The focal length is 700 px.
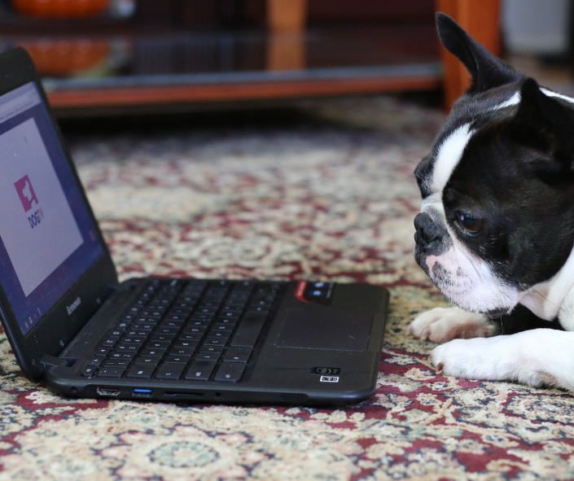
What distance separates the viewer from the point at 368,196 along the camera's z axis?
6.09 ft

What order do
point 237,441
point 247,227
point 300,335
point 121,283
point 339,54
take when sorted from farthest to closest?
1. point 339,54
2. point 247,227
3. point 121,283
4. point 300,335
5. point 237,441

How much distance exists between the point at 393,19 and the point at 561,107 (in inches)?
133

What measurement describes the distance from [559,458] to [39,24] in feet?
12.3

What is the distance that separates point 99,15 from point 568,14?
2.89 meters

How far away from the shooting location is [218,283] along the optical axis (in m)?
1.09

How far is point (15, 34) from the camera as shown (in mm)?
3609

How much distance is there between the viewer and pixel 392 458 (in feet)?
2.35

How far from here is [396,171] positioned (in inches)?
82.2

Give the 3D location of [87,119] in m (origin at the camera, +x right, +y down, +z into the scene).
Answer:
(-0.82, -0.50, 2.88)

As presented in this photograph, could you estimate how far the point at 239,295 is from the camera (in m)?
1.05

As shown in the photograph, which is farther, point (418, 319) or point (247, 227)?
point (247, 227)

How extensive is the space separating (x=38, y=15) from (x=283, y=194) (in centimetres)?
264

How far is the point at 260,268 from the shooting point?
4.46 feet

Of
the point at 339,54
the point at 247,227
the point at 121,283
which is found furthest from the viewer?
the point at 339,54

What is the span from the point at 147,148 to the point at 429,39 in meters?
1.42

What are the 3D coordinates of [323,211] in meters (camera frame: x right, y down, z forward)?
(0.09, -0.07, 1.75)

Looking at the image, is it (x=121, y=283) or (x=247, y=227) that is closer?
(x=121, y=283)

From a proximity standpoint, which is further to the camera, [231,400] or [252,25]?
[252,25]

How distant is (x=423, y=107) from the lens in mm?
2531

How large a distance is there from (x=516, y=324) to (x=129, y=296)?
56 centimetres

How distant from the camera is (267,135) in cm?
261

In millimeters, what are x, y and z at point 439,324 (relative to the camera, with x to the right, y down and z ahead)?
(223, 123, 1029)
